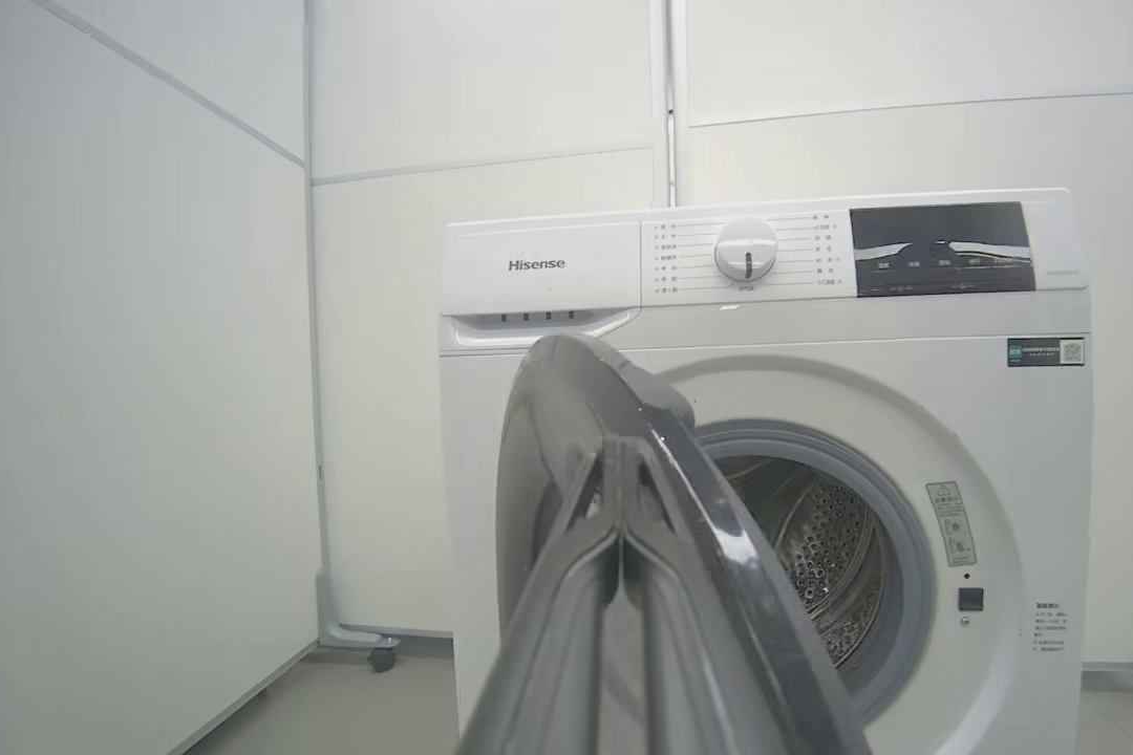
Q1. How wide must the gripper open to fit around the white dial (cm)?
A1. 4.7 cm

